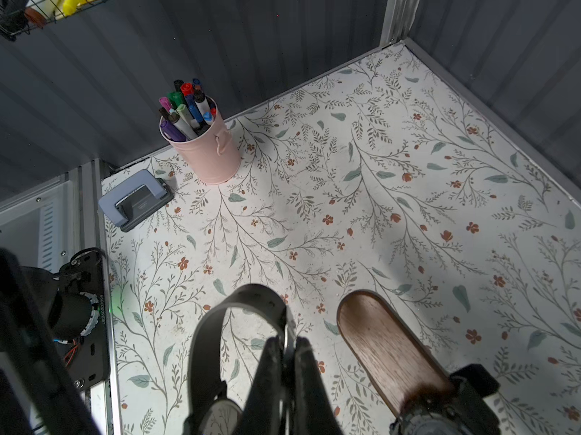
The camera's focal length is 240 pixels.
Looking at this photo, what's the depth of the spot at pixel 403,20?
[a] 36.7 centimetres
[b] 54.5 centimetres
[b]
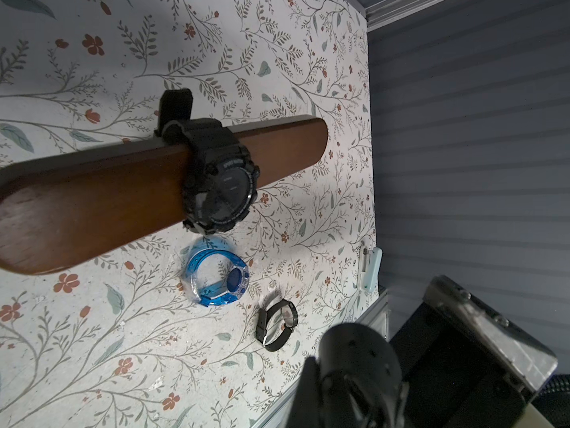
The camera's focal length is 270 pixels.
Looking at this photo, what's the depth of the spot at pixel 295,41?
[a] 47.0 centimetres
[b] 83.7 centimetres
[a]
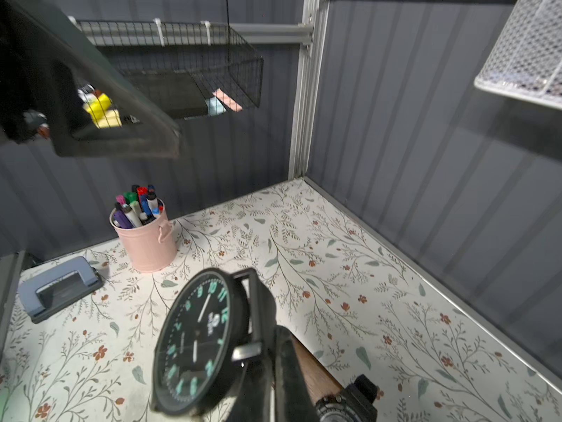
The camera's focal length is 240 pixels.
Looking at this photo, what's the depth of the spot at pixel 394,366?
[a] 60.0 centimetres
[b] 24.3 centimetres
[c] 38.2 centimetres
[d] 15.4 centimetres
[c]
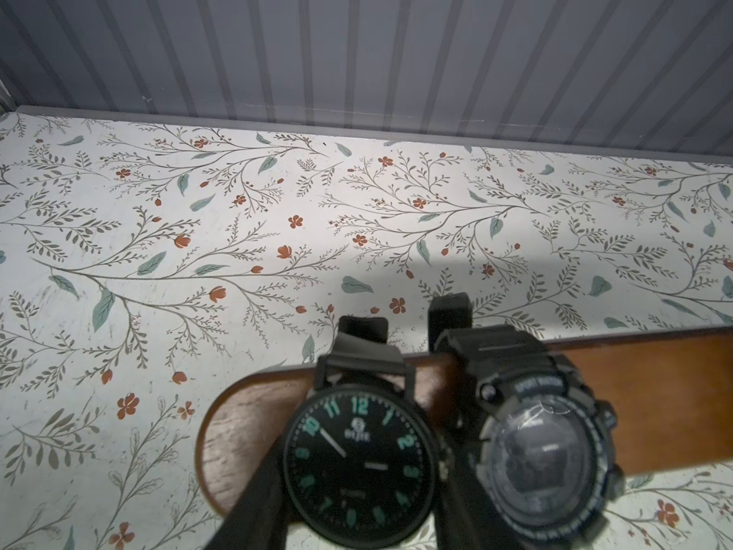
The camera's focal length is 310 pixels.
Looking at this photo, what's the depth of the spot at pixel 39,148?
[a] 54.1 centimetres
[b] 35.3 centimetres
[b]
